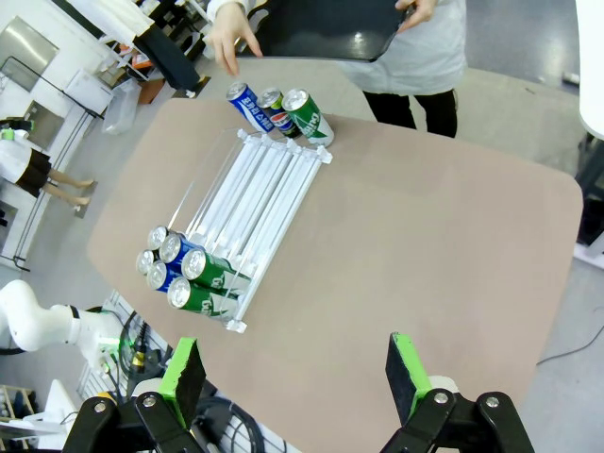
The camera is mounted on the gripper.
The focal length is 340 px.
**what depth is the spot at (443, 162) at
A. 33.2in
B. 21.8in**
B

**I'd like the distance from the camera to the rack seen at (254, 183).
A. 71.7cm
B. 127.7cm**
A

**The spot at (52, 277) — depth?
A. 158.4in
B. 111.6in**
B

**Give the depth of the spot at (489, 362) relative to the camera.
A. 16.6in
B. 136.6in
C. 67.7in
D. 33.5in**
A

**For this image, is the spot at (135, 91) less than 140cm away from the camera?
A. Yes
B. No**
B

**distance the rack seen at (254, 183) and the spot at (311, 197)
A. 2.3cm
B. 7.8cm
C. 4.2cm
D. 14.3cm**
D

